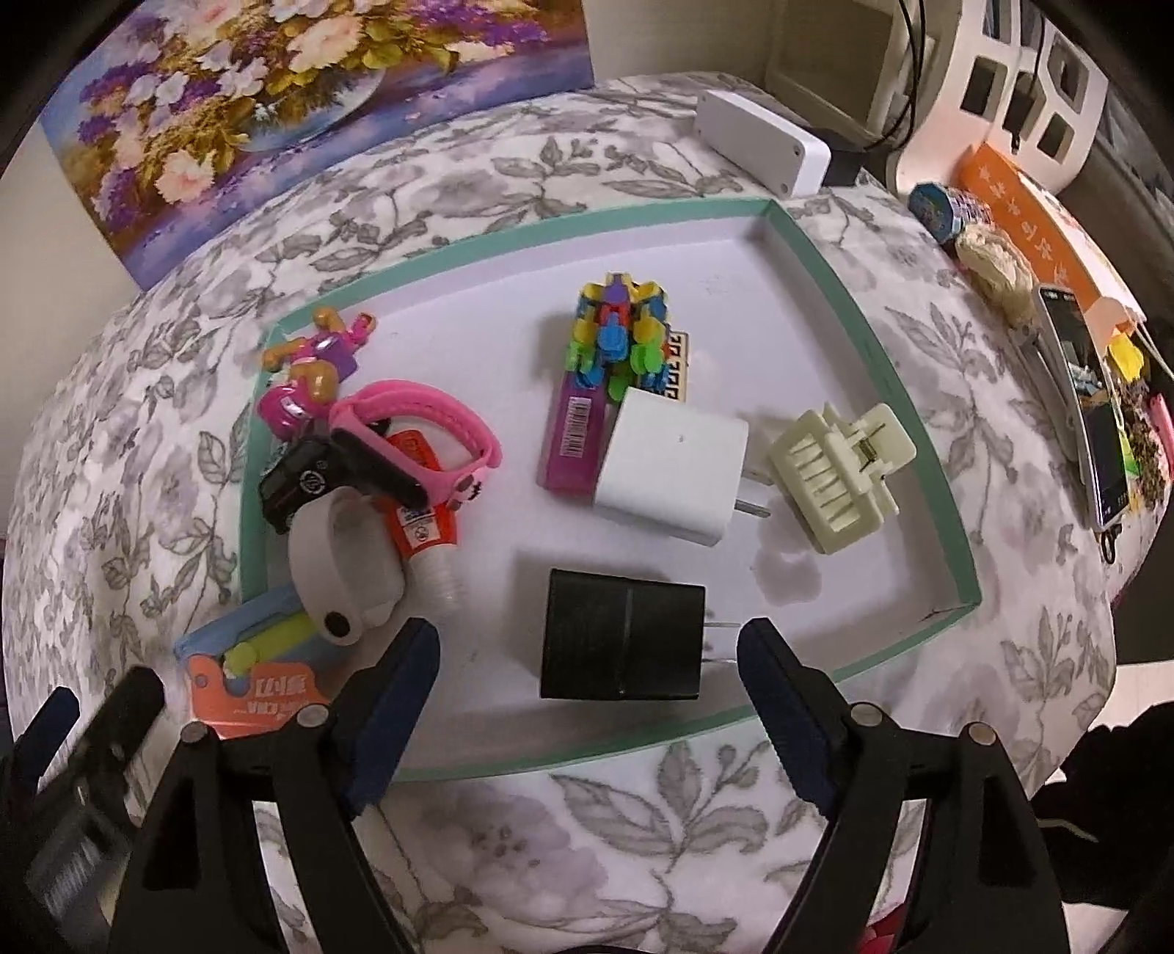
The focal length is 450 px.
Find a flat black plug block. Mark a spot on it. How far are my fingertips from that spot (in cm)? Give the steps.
Where the fingertips would meet: at (588, 629), depth: about 12.9 cm
Flat black plug block: at (621, 635), depth: about 13.5 cm
Ahead = object depth - fingertip depth = 13.5 - 12.9 = 0.6 cm
Right of the fingertips: about 1.0 cm
Down from the fingertips: about 0.4 cm
Distance = sqrt(ahead^2 + right^2 + down^2) = sqrt(0.6^2 + 1.0^2 + 0.4^2) = 1.2 cm
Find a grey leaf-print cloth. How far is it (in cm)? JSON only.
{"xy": [514, 845], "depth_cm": 13.9}
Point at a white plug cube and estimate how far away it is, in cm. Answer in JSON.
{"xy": [672, 470], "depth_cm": 13.4}
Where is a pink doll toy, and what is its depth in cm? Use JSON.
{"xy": [305, 379], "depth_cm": 17.2}
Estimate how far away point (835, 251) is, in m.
0.219
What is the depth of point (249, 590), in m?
0.154
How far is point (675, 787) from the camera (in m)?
0.143
